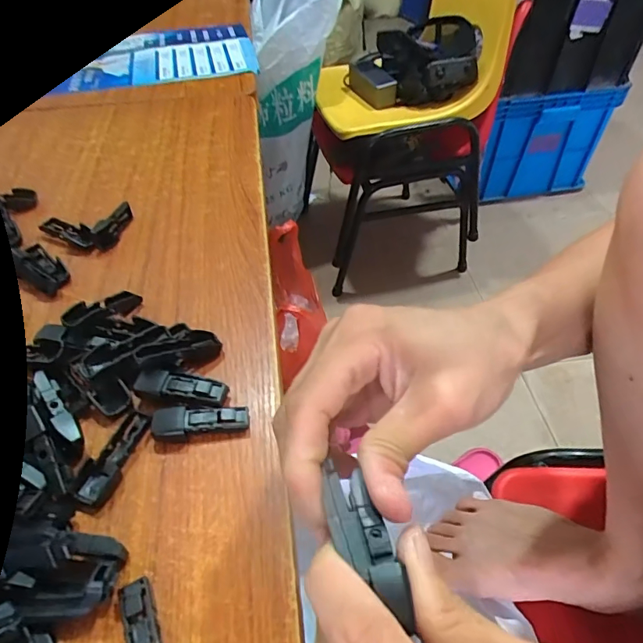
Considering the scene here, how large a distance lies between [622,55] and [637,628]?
4.392 ft

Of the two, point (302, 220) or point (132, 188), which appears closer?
point (132, 188)

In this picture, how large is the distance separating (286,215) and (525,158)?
0.714 meters

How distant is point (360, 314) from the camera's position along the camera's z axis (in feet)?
0.576

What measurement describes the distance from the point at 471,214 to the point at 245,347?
3.017 feet

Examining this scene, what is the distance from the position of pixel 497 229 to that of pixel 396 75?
0.569 m

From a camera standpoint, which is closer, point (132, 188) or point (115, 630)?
point (115, 630)

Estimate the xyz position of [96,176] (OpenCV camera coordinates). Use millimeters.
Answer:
(-213, -137, 435)

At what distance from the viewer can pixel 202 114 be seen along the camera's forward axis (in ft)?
1.682

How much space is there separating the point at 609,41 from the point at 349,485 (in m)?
1.429

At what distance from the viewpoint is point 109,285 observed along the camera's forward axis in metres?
0.332

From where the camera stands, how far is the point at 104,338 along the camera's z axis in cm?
28.9

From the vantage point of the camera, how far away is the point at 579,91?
1.211 m

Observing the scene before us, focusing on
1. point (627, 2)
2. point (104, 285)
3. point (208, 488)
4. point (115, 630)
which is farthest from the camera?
point (627, 2)

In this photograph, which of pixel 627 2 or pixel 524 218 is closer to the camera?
pixel 627 2

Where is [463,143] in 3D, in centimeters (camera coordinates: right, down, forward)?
(29.6, -37.1, 95.5)

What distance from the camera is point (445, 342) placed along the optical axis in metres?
0.174

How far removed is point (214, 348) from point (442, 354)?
0.158 metres

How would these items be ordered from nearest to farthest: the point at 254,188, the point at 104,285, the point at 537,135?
the point at 104,285 < the point at 254,188 < the point at 537,135

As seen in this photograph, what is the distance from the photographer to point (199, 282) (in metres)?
0.336

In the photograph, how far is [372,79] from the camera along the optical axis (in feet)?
3.174

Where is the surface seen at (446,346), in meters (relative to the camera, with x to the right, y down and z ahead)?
(0.047, 0.010, 0.173)

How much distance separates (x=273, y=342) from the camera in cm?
29.2
